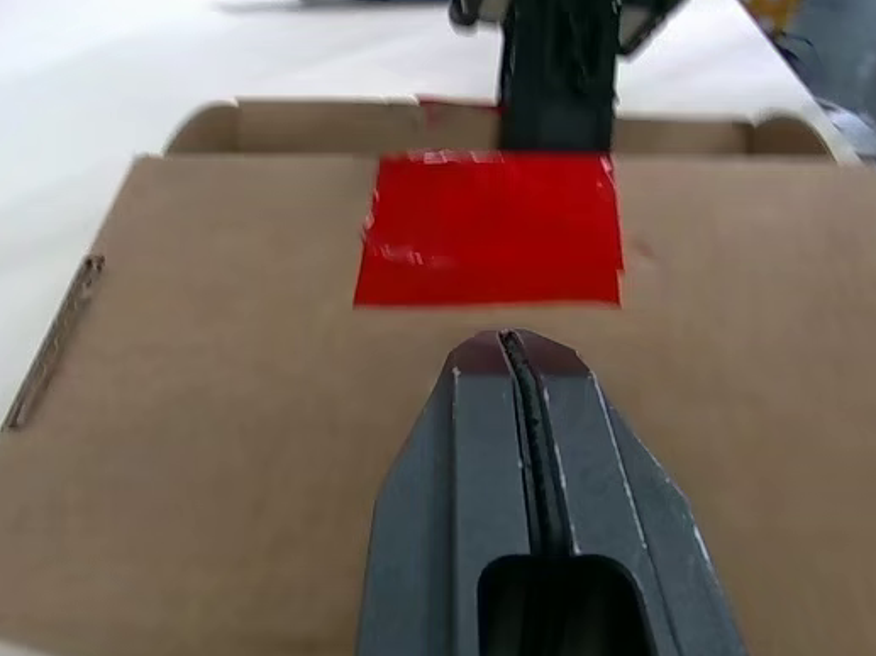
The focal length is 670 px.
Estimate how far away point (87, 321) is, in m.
0.119
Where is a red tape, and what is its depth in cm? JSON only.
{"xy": [466, 226], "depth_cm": 12.5}
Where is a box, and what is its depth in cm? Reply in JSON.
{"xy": [165, 521], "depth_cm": 9.5}
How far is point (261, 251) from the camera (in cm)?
12.4
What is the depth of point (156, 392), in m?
0.107
